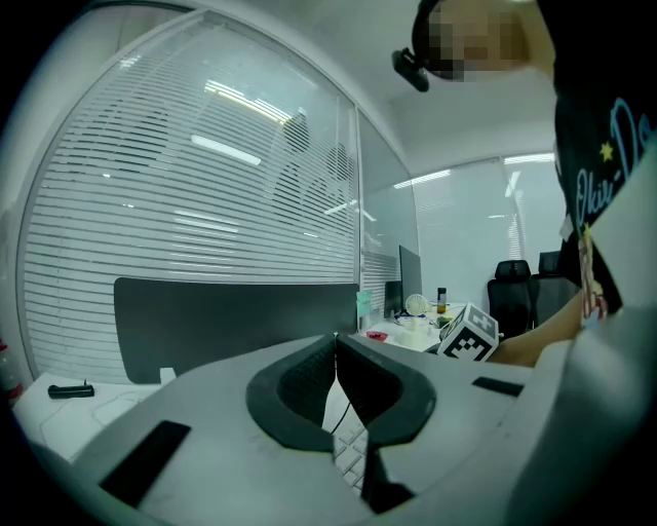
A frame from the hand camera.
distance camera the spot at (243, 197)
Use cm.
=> 43.1 centimeters
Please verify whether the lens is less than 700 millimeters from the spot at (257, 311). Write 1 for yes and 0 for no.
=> 1
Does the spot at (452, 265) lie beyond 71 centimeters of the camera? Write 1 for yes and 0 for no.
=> 1
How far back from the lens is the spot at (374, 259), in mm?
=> 917 millimeters
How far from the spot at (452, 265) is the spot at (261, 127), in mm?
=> 1990 millimeters
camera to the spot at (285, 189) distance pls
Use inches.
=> 21.6 inches
